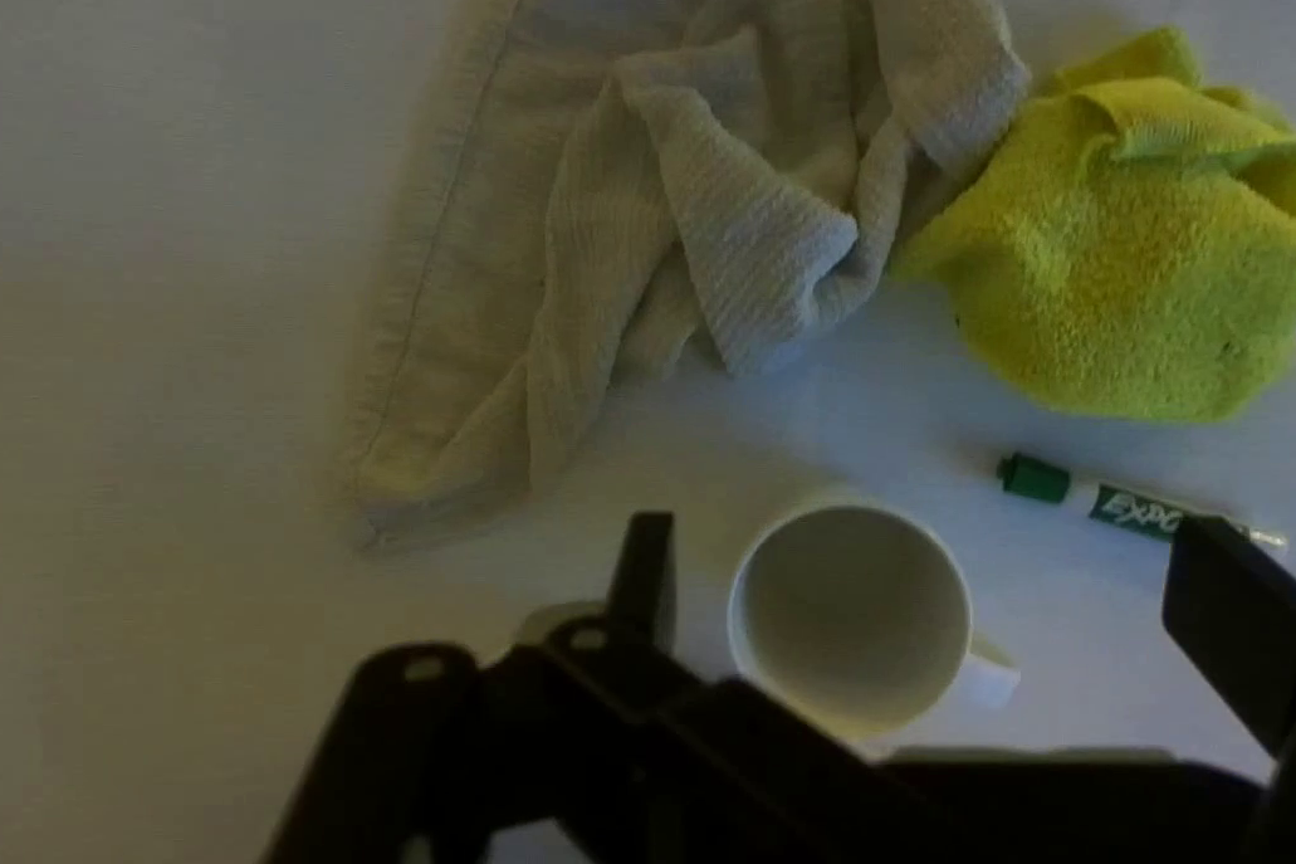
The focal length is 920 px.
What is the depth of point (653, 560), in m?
0.137
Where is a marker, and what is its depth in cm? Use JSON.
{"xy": [1145, 515], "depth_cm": 39.3}
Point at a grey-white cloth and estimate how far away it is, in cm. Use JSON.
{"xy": [715, 121], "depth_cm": 36.1}
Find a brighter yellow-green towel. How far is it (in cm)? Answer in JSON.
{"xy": [1129, 253], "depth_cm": 32.5}
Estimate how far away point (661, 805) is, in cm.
9.6
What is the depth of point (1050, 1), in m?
0.385
